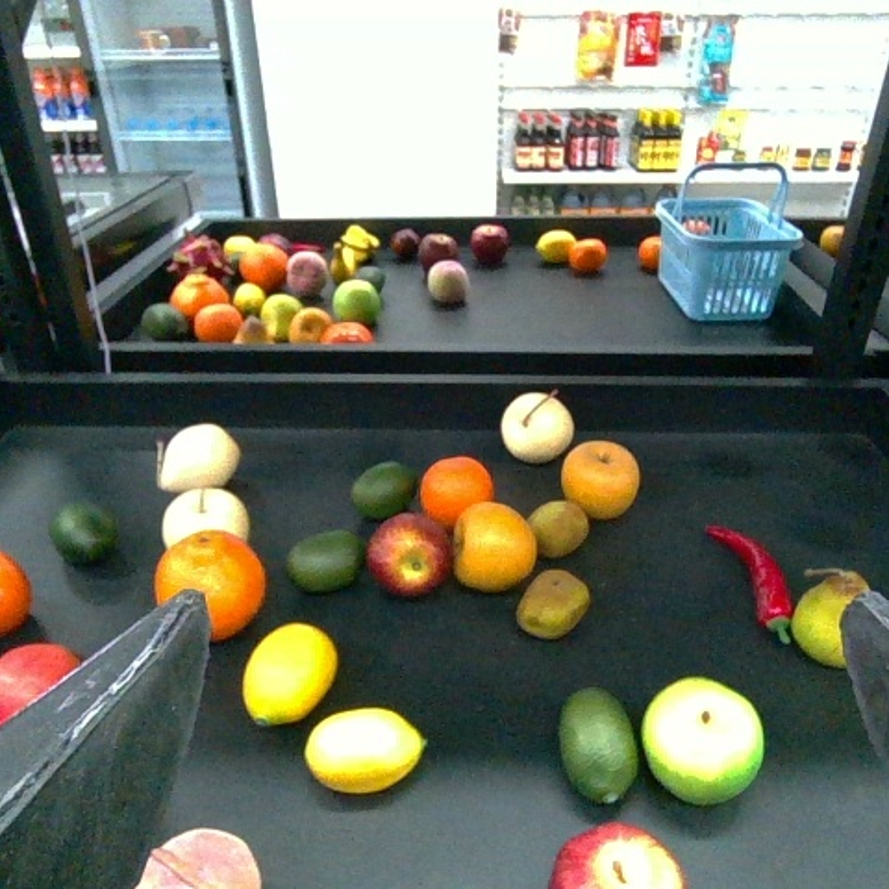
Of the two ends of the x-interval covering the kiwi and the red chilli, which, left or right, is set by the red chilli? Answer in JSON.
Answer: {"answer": "right"}
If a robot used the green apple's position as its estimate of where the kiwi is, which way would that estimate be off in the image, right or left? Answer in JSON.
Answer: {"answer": "right"}
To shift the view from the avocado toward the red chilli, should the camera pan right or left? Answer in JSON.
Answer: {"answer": "right"}
